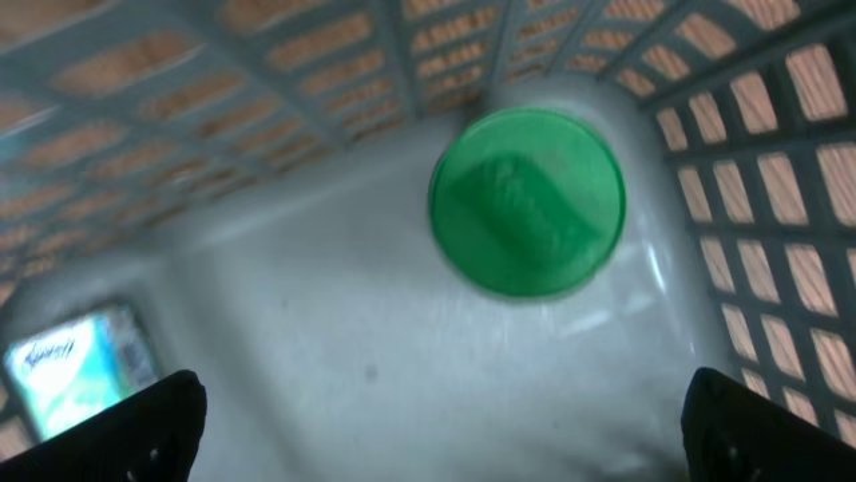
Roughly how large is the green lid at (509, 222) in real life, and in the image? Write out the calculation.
Actual size ≈ 6.3 cm
Edge pixels: (461, 270), (597, 135)
Size in the image = √((597 − 461)² + (270 − 135)²) = 192 px
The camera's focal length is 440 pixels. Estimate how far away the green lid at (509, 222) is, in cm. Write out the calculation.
Depth = focal length × actual size / size in the image = 440 × 6.3 / 192 = 14.4 cm
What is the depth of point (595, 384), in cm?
23.9
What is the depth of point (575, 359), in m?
0.237
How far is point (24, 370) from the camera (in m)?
0.211
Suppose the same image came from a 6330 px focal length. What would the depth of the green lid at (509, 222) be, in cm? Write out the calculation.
Depth = focal length × actual size / size in the image = 6330 × 6.3 / 192 = 207.7 cm
